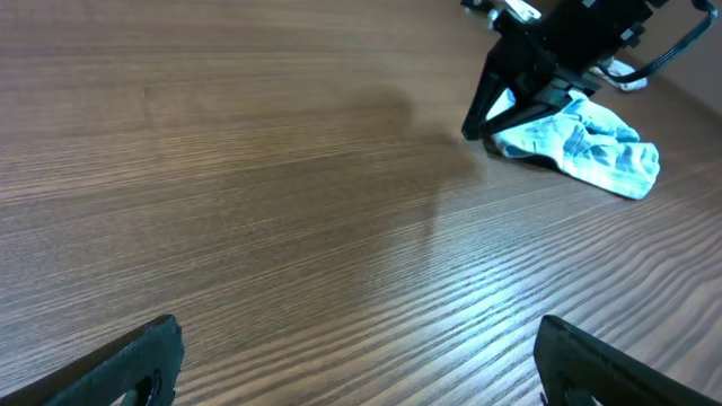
Prompt: How far left/right must the TCP travel to sit in line with the garment located at (582, 137)? [meters]
Response: 0.244 m to the right

Prompt: Along the approach axis only, how far from the fingertips to the garment located at (582, 137)? [meters]
Response: 0.323 m

